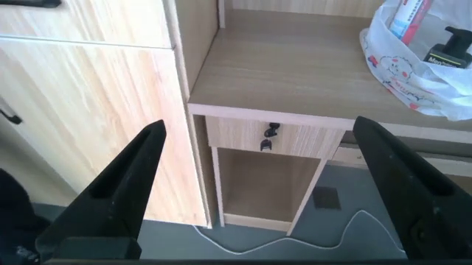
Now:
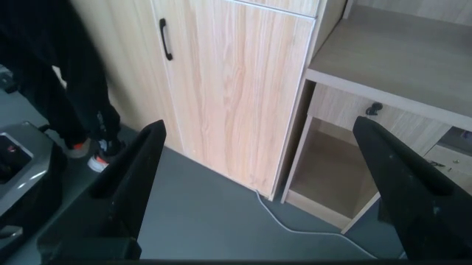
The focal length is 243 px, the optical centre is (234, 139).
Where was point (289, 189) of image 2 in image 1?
[224, 213]
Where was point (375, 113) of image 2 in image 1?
[274, 133]
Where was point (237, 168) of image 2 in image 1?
[161, 210]
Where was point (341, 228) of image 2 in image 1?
[285, 231]
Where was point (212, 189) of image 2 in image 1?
[142, 239]
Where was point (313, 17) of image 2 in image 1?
[170, 48]
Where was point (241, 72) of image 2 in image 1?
[116, 120]
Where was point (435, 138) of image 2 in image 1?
[336, 142]
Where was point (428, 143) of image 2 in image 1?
[332, 147]
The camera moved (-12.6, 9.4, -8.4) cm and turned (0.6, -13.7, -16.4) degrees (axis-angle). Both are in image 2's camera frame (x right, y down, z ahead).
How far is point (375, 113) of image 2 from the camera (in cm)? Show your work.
Same point in image 1: (274, 133)
Lens distortion: small
Without the rotation = (274, 133) rotated by (-0.6, 13.7, 16.4) degrees = (336, 156)
Shift in y = 156 - 113 = 43 px
Pixels from centre = 156 - 139 = 17 px
Depth = (focal length · move down - pixels from centre · move ahead) / shift = (243 · 9.4 - 17 · (-8.4)) / 43 = (2284.2 - (-142.8)) / 43 = 2427 / 43 = 56.4 cm
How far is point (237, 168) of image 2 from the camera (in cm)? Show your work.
Same point in image 1: (161, 210)
Lens distortion: small
Without the rotation = (161, 210) rotated by (-0.6, 13.7, 16.4) degrees = (204, 195)
Shift in x = 204 - 237 = -33 px
Pixels from centre = 204 - 234 = -30 px
Depth = (focal length · move right - pixels from centre · move ahead) / shift = (243 · (-12.6) - (-30) · (-8.4)) / (-33) = (-3061.8 - 252) / (-33) = -3313.8 / (-33) = 100.4 cm
